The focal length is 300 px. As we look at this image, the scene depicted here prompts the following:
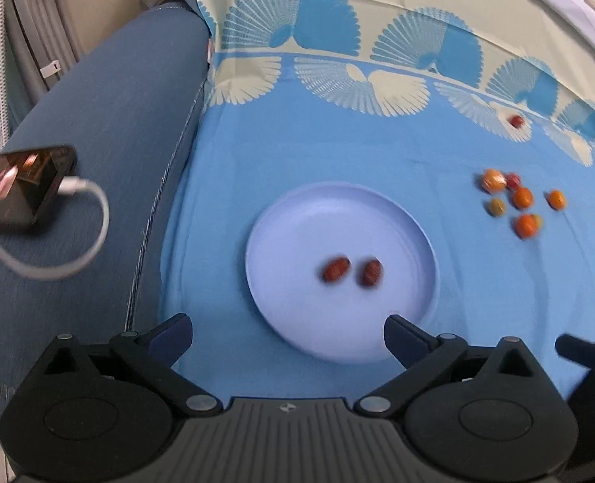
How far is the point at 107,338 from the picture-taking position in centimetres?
18.6

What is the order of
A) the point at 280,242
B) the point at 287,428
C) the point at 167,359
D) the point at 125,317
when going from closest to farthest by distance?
the point at 287,428
the point at 167,359
the point at 125,317
the point at 280,242

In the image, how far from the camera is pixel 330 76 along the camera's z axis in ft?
1.646

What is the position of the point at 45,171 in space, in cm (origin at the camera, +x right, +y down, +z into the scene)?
(-18.0, -5.1, 15.0)

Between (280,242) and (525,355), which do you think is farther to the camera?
(280,242)

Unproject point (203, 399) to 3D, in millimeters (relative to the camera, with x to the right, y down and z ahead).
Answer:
(-22, 37, 60)

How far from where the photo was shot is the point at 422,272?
0.299 meters

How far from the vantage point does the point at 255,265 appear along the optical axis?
287 mm

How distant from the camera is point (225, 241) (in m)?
0.317

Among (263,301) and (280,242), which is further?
(280,242)

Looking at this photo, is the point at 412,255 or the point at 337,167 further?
the point at 337,167

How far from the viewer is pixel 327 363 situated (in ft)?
0.843

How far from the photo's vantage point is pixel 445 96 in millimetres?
512

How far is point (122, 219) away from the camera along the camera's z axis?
0.227m

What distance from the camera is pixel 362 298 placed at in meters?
0.290

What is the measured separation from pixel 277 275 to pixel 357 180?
178mm

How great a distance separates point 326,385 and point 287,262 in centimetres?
12.9

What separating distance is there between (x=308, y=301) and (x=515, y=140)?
55.2 cm

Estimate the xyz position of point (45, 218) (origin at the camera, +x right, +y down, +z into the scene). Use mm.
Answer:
(-168, -16, 143)

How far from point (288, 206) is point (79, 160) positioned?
0.221 meters

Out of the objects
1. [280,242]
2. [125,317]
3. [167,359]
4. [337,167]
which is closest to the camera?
[167,359]

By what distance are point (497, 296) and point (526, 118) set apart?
0.547 m
